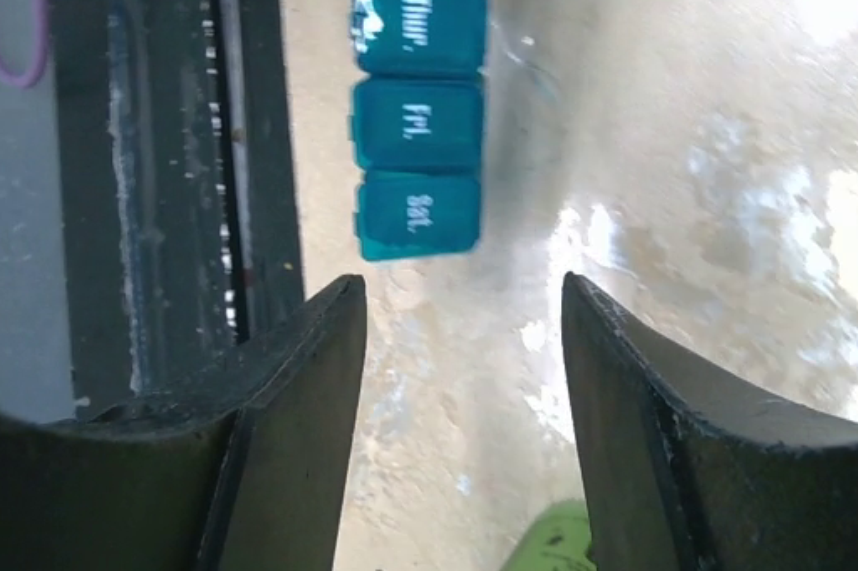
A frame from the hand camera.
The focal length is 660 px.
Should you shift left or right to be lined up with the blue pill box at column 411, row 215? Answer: left
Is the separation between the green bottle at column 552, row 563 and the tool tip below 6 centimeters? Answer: no
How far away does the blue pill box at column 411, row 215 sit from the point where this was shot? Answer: 21 centimeters
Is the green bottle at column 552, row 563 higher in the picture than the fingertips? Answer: no
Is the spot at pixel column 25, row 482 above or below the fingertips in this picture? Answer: below
